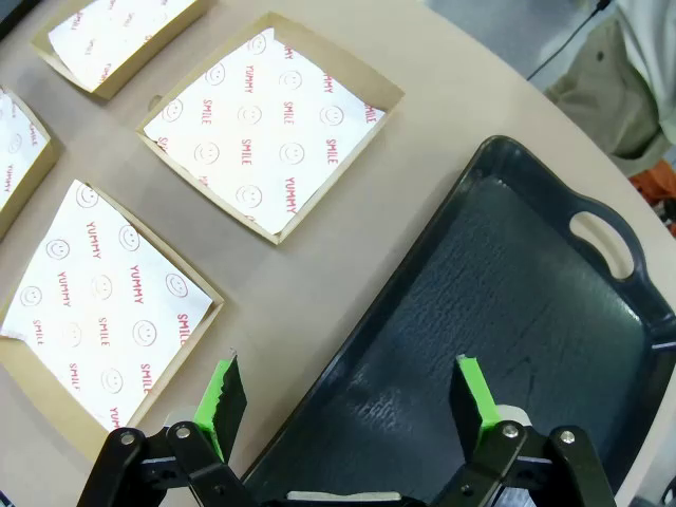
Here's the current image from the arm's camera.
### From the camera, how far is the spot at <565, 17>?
roughly 104.9 cm

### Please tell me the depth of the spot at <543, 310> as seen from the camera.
roughly 26.8 cm

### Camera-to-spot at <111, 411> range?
roughly 21.5 cm

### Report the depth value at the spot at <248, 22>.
roughly 27.6 cm

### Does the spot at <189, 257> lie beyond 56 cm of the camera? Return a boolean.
false

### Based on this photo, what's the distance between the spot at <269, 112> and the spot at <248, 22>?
roughly 9.8 cm

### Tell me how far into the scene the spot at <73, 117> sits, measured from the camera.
roughly 24.3 cm

